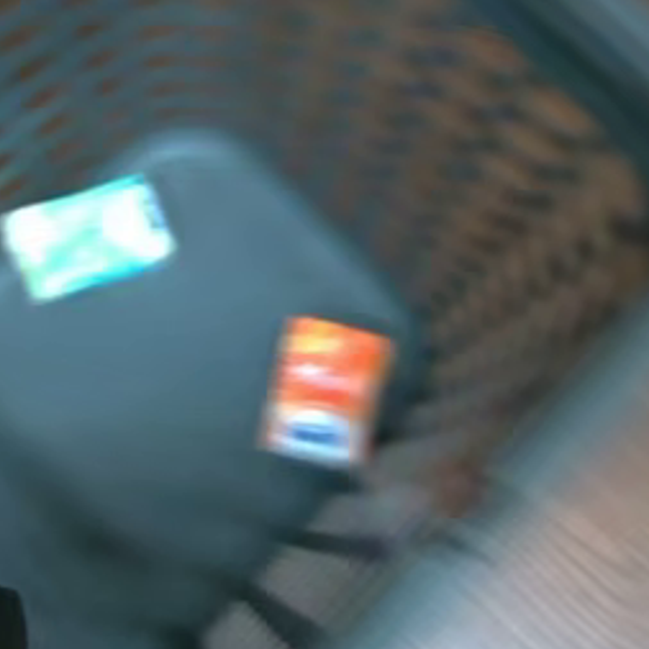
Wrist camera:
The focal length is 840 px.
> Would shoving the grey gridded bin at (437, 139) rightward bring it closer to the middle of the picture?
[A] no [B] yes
[A]
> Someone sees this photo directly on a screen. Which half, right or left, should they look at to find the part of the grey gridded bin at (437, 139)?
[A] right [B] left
[A]
